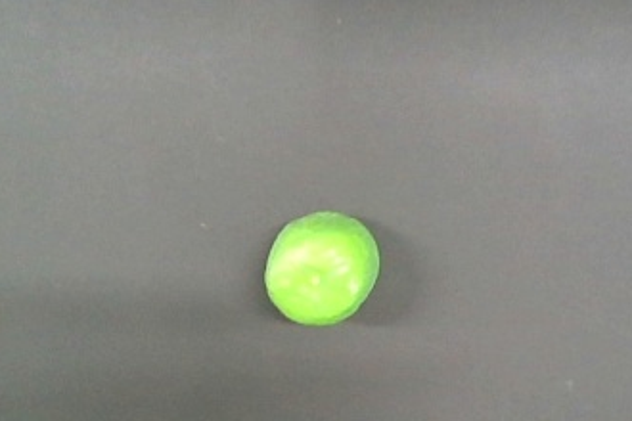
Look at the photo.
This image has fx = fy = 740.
Could you tell me whether the mottled green ball at pixel column 322, row 270 would fit into a gap 200 mm wide? Reply YES or NO.
=> YES
